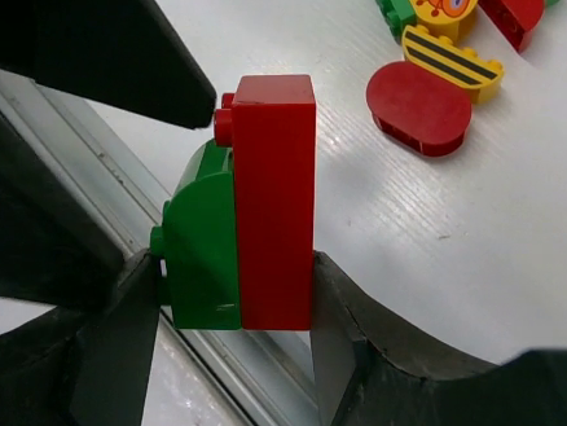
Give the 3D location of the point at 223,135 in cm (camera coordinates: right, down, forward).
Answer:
(-1.4, -1.8, 11.7)

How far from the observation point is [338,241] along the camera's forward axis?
332 mm

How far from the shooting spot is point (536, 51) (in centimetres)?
31.3

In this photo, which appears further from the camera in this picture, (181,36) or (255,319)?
(181,36)

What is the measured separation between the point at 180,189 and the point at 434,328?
9.13 inches

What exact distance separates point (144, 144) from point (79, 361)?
1.067 ft

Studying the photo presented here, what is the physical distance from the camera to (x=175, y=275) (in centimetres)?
13.2

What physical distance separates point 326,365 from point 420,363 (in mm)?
39

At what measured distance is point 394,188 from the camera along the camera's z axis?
32.6 centimetres

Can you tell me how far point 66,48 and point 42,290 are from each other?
0.295 ft

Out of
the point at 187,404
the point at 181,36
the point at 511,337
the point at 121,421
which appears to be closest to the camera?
the point at 121,421

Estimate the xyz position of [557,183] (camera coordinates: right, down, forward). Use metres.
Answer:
(0.158, -0.017, 0.301)

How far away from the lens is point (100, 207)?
391mm

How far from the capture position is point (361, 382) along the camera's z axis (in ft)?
0.246

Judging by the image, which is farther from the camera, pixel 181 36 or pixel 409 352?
pixel 181 36

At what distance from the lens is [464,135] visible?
29.8cm

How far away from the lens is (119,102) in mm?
155

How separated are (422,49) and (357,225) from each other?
0.114 m

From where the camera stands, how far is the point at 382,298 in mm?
320

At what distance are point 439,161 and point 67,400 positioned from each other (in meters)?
0.285

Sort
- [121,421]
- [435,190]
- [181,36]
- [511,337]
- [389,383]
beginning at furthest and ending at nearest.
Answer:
[181,36] > [435,190] > [511,337] > [121,421] > [389,383]

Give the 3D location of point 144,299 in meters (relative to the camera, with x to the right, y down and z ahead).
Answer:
(-0.034, 0.021, 0.121)
